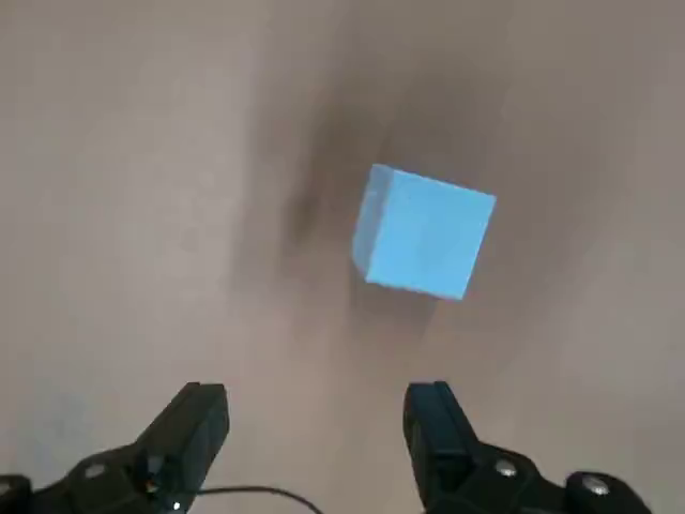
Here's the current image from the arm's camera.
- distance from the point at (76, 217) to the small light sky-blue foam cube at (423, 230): 20.5cm
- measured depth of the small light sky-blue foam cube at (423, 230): 22.1cm
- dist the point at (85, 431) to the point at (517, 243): 33.2cm
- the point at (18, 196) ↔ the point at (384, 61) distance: 23.0cm
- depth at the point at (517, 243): 29.4cm
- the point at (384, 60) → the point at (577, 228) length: 18.0cm
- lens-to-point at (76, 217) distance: 24.7cm
